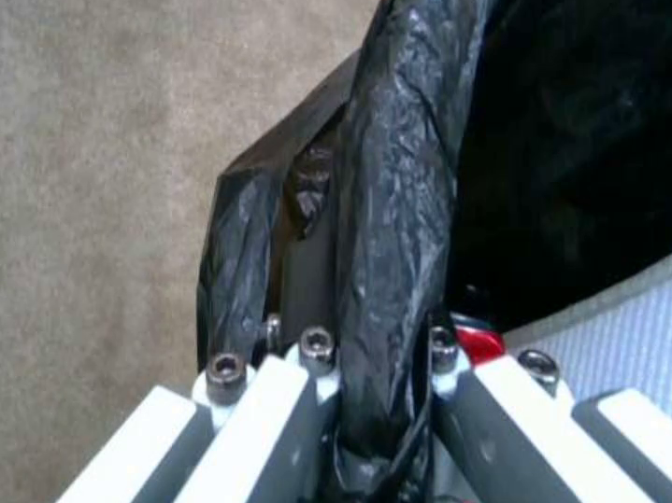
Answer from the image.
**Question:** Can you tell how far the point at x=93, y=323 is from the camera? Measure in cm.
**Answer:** about 56.3 cm

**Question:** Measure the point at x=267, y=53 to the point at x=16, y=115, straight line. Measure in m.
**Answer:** about 0.444 m

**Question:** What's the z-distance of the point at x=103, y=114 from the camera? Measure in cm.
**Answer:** about 67.9 cm

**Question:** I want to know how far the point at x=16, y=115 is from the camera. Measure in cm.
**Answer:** about 61.7 cm

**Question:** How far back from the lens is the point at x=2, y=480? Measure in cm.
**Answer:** about 46.7 cm

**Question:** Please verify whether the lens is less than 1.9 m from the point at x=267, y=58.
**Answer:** yep

